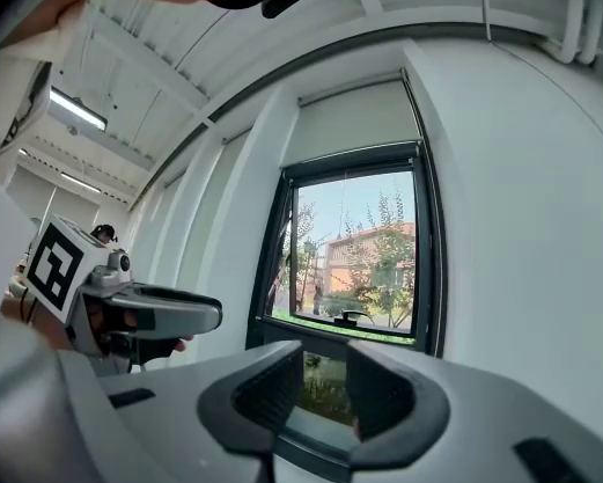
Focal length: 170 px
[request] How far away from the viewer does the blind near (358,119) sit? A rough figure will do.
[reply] The blind near (358,119) sits about 79 cm away.
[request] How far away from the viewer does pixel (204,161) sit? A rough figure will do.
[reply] Pixel (204,161) sits about 148 cm away.
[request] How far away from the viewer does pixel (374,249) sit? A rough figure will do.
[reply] Pixel (374,249) sits about 75 cm away.
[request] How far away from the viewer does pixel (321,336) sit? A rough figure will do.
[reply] Pixel (321,336) sits about 58 cm away.
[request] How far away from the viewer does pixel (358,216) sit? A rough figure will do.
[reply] Pixel (358,216) sits about 83 cm away.
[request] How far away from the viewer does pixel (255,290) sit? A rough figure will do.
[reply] Pixel (255,290) sits about 79 cm away.
